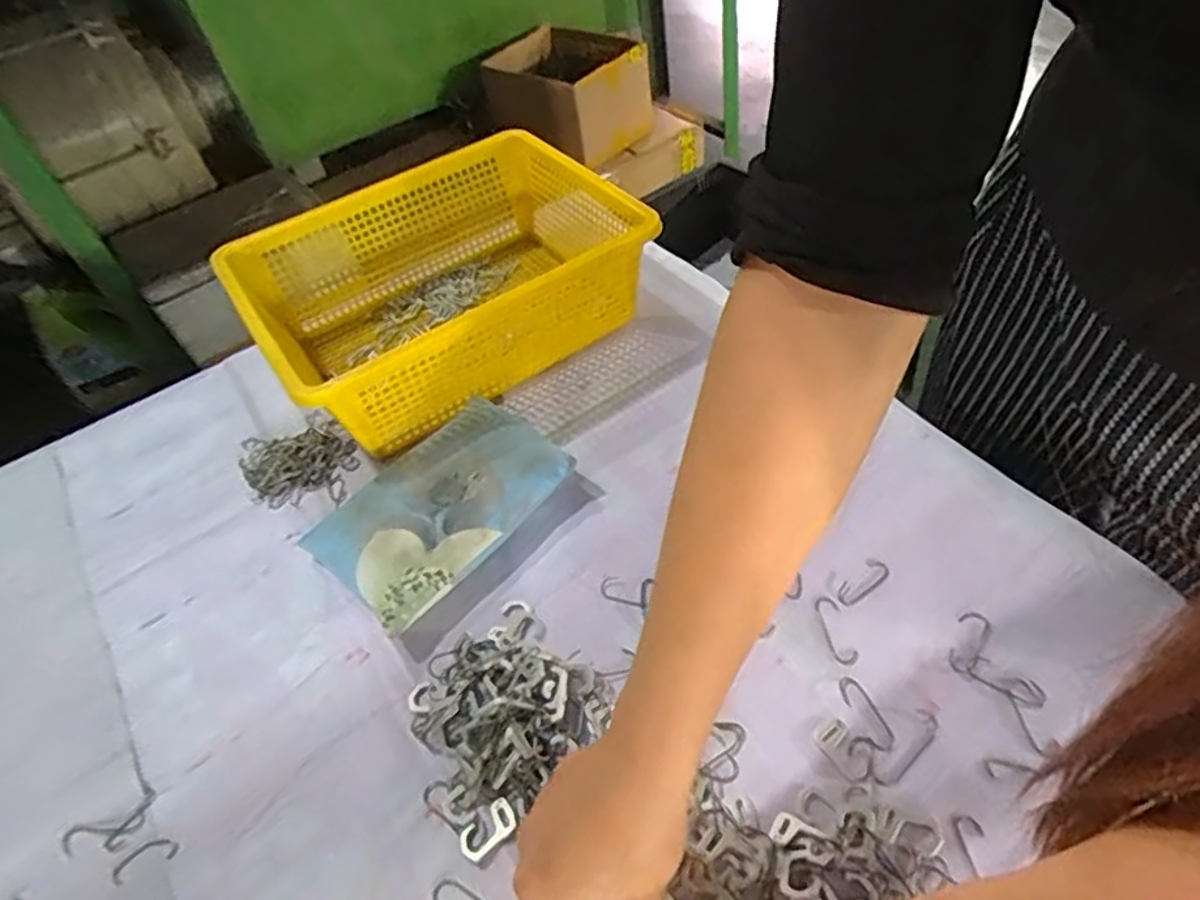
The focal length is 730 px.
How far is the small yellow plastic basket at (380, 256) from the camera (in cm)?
62.7
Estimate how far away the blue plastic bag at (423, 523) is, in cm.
50.7
